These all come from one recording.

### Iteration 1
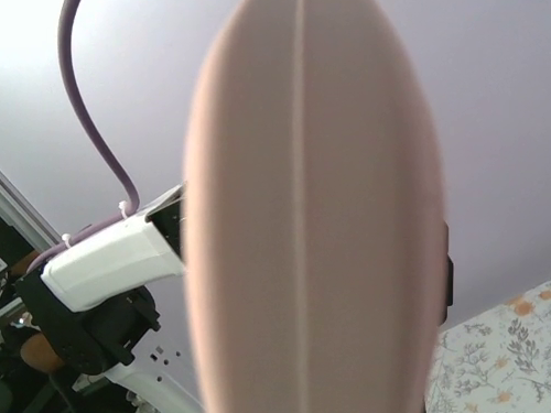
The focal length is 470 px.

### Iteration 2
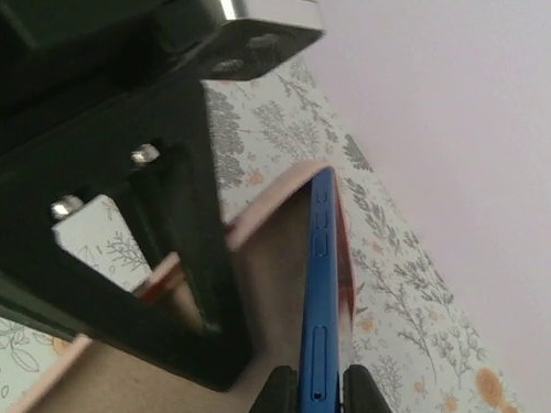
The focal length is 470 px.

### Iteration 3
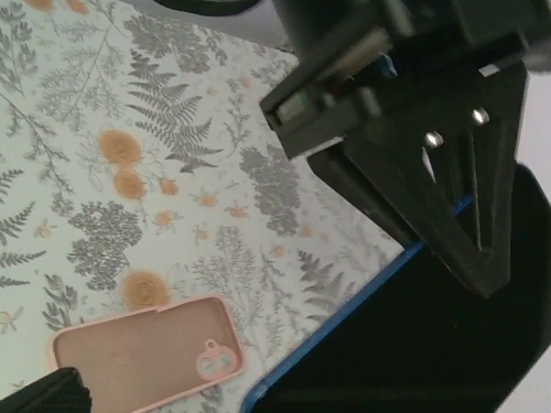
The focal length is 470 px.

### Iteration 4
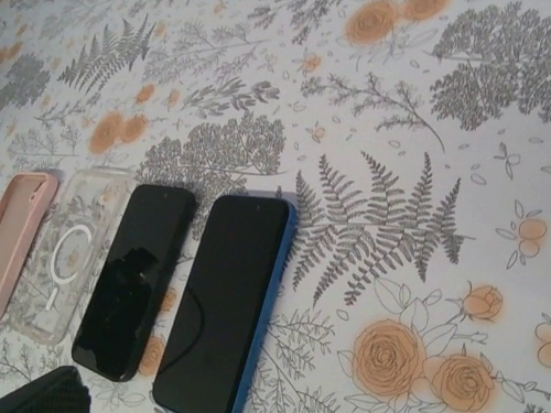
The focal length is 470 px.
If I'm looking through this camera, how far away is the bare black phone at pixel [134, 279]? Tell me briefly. Close to 0.361 m.
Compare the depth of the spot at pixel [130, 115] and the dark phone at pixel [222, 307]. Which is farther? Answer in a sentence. I think the spot at pixel [130, 115].
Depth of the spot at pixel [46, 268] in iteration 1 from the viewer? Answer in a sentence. The spot at pixel [46, 268] in iteration 1 sits about 0.447 m away.
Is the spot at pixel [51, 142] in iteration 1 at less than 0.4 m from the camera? no
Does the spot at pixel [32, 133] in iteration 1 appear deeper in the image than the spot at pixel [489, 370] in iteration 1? yes
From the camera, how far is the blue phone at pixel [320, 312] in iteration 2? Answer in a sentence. The blue phone at pixel [320, 312] in iteration 2 sits about 0.102 m away.
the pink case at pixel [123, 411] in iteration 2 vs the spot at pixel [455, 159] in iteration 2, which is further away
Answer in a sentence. I'd go with the spot at pixel [455, 159] in iteration 2.
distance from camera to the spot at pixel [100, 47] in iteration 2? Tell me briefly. About 0.088 m from the camera.
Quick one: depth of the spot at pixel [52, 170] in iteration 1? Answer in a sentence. It's 0.795 m away.
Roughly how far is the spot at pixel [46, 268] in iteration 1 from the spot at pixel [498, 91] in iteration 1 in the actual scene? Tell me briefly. Looks like 0.610 m.
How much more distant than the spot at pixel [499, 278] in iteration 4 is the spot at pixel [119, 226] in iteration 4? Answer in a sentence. The spot at pixel [119, 226] in iteration 4 is farther by 0.170 m.
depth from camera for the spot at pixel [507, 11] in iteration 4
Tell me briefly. Approximately 0.285 m.
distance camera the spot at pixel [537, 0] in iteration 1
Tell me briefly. Around 0.609 m.
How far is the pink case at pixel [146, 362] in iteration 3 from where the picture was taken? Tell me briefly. About 0.378 m from the camera.
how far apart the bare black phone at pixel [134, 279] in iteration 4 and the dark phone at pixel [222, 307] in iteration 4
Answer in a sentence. They're about 0.092 m apart.
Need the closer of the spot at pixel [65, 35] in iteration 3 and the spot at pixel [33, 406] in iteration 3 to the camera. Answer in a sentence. It looks like the spot at pixel [33, 406] in iteration 3 is nearer.
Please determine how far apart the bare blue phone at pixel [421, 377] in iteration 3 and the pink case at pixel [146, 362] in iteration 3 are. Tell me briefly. Around 0.276 m.
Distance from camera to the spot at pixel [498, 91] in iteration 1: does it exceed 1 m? no
